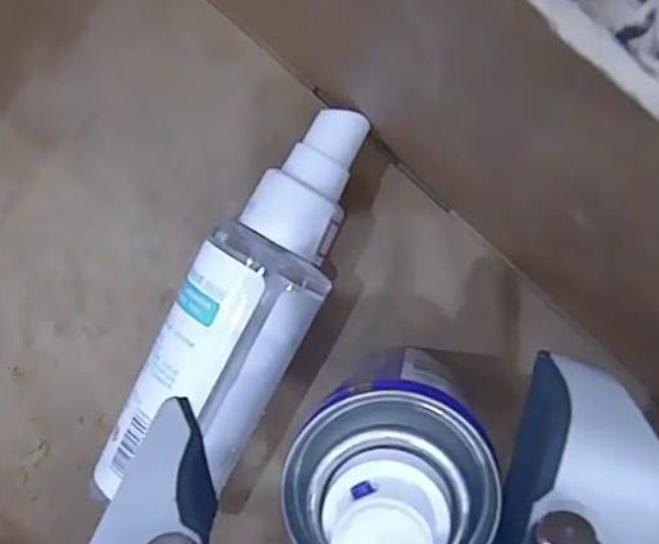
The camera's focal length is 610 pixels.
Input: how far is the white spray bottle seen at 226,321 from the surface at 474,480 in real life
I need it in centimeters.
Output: About 9.6 cm, straight-line.
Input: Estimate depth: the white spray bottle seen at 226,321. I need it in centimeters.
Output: 17.8 cm from the camera.
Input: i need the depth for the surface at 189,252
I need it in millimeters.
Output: 221 mm.
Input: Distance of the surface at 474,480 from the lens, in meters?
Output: Estimated at 0.103 m.
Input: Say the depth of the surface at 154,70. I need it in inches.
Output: Close to 8.8 in.
